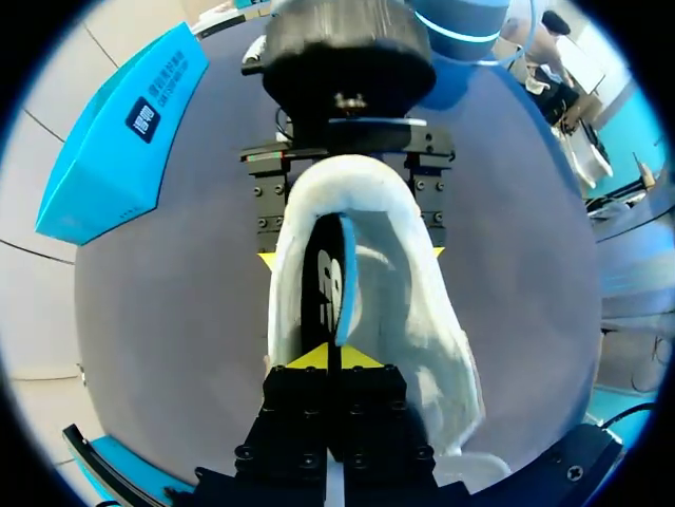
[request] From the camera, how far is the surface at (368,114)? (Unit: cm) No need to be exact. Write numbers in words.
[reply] Ten centimetres.
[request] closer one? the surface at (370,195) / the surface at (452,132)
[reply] The surface at (370,195).
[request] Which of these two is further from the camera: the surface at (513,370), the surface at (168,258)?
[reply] The surface at (168,258).
